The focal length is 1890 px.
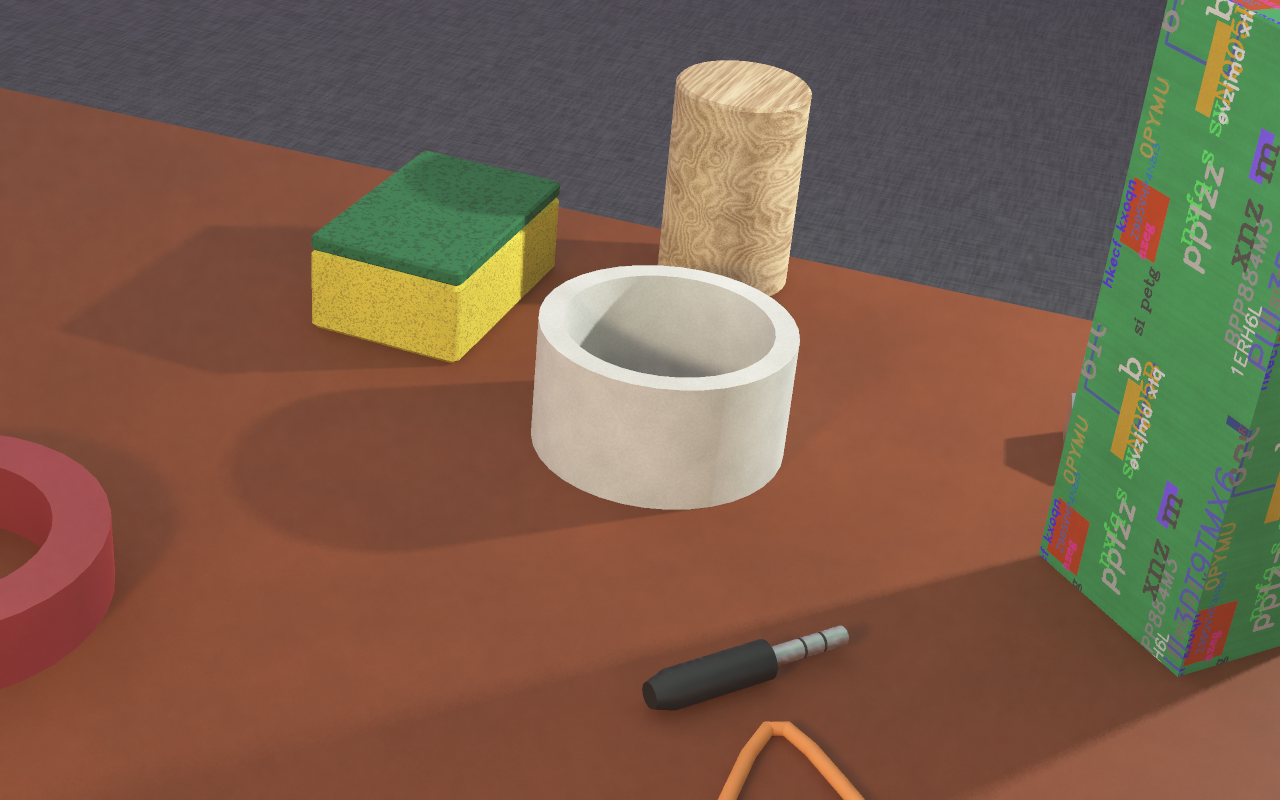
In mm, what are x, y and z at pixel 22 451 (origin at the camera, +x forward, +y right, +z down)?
(611, -199, 17)

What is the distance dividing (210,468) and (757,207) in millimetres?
251

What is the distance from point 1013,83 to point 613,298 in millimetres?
2277

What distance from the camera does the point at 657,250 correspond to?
2.738ft

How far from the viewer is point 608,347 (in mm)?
715

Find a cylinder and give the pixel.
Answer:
(734,171)

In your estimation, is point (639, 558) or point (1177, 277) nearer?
point (1177, 277)

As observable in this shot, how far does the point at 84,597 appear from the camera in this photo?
0.563 m

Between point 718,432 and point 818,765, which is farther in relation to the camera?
point 718,432

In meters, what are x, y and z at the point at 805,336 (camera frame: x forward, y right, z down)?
(0.777, 0.068, -0.026)

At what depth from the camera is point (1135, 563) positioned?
1.993 ft

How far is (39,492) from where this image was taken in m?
0.594

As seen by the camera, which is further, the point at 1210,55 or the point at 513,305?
the point at 513,305

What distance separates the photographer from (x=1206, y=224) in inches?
21.80

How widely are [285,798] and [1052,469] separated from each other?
322mm

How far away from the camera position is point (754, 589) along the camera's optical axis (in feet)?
2.038

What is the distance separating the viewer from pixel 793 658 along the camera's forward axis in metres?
0.581

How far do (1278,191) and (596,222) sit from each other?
1.256 ft
